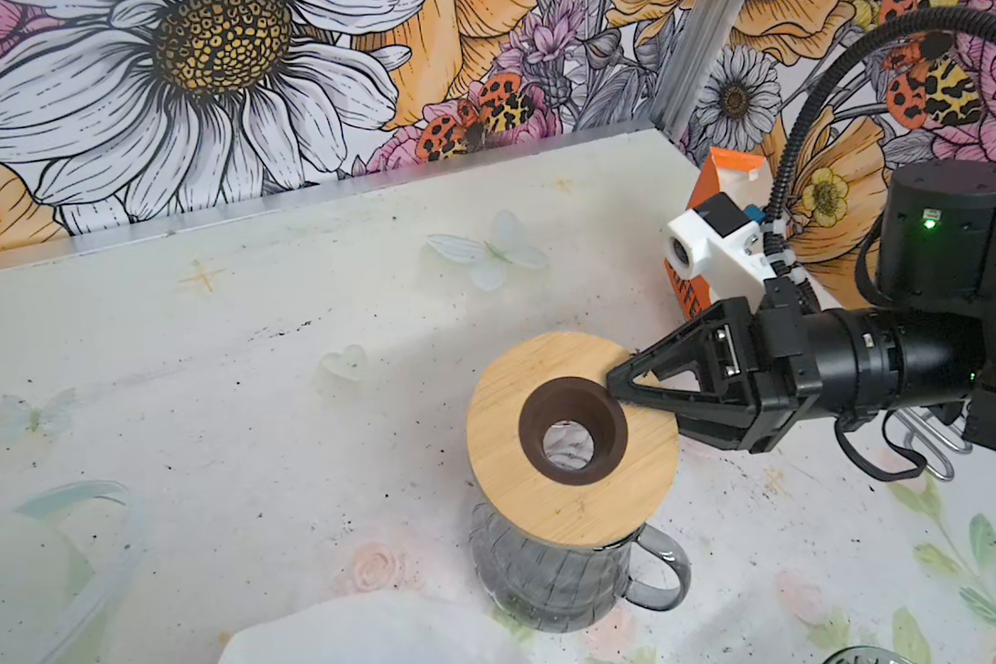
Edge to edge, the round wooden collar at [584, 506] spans 9.2 cm.
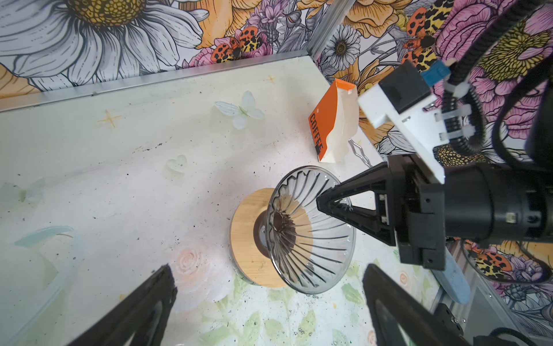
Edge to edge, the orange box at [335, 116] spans 11.7 cm.
